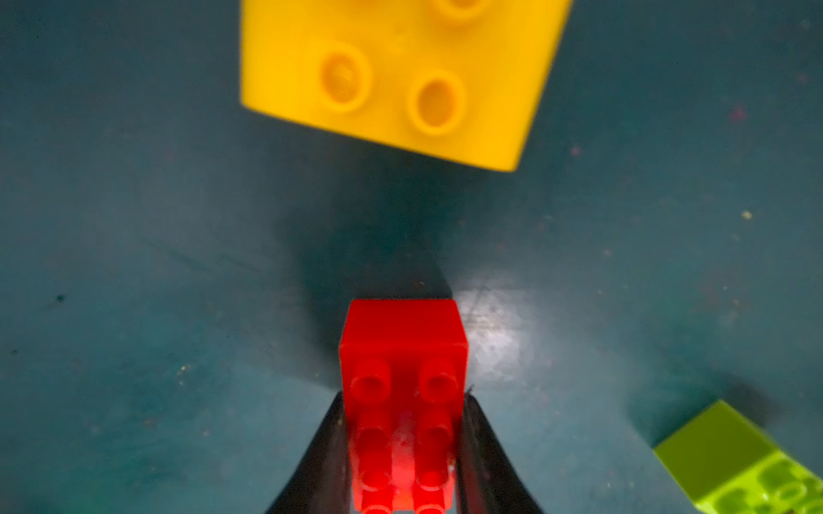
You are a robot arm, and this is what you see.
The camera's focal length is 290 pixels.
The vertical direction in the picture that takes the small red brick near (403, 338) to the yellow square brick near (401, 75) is up.
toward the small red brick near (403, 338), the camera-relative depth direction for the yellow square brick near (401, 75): farther
